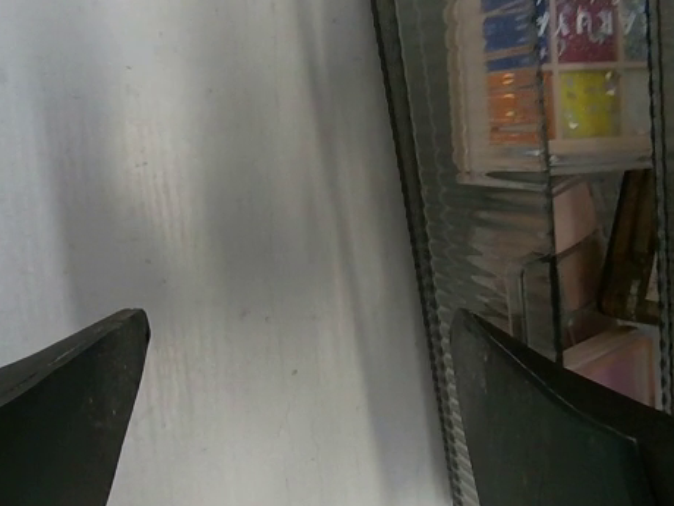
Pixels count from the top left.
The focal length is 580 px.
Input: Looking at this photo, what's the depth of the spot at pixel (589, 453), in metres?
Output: 0.075 metres
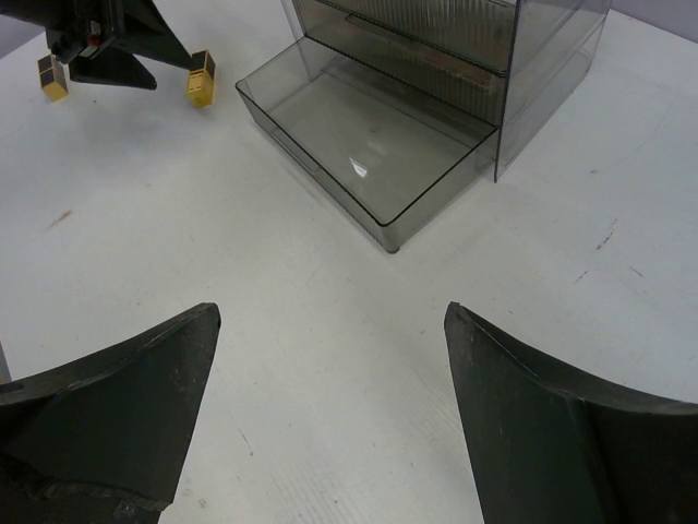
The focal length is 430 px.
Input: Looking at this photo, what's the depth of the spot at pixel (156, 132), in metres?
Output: 0.511 metres
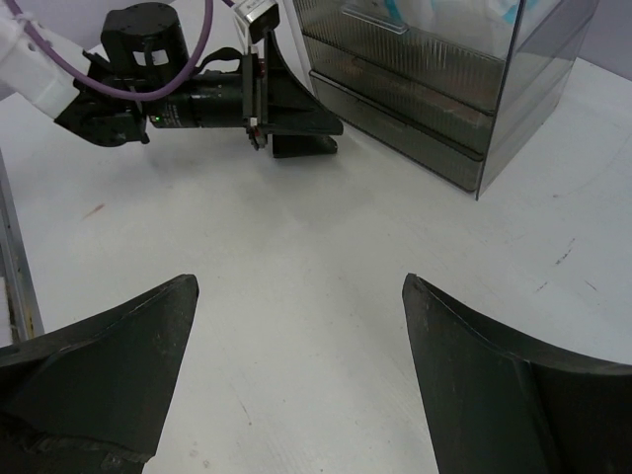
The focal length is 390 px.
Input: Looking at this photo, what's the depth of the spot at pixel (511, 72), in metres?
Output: 0.283 metres
